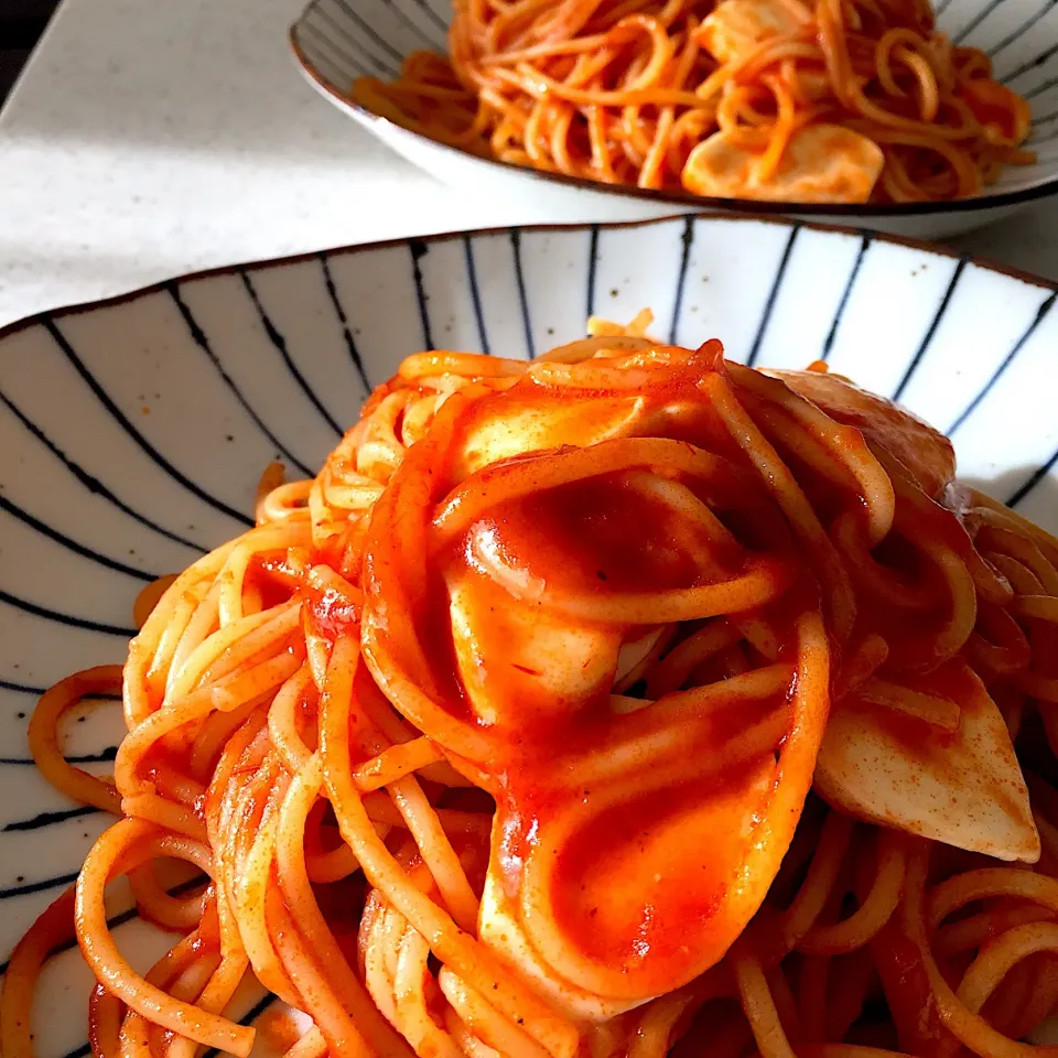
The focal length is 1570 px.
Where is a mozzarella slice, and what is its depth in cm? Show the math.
Position in the image: (932, 775)
Edges: (824, 737), (1029, 808)
Span in the image = √((1029 - 824)² + (808 - 737)²) = 217 px
Actual span ≈ 2.7 cm
Depth = focal length · actual span / span in the image = 1570 · 2.7 / 217 = 19.5 cm
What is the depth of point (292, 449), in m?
0.271
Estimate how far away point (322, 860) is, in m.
0.202
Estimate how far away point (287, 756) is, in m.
0.201
